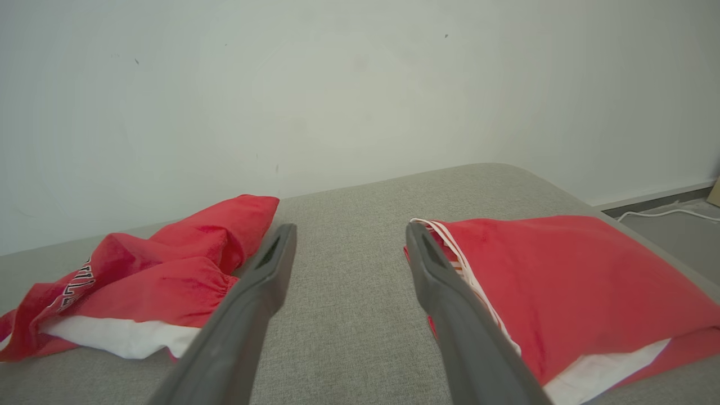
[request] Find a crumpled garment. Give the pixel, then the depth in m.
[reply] x=169, y=270, 0.198m
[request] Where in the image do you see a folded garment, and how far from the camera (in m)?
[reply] x=562, y=281, 0.207m
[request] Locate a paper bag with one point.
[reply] not in the image
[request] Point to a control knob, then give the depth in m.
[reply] not found
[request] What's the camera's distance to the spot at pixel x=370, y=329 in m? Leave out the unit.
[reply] 0.214
